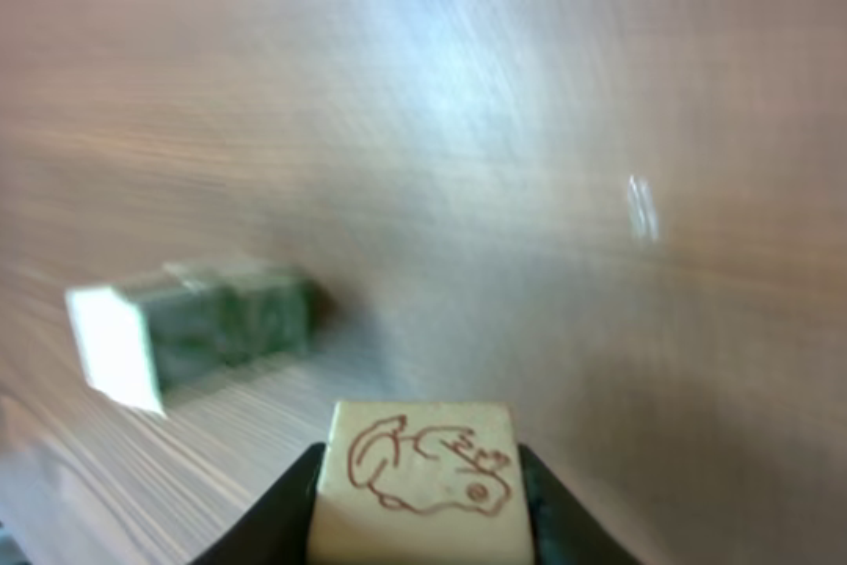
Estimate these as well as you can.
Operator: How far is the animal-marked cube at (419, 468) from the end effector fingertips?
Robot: 2 cm.
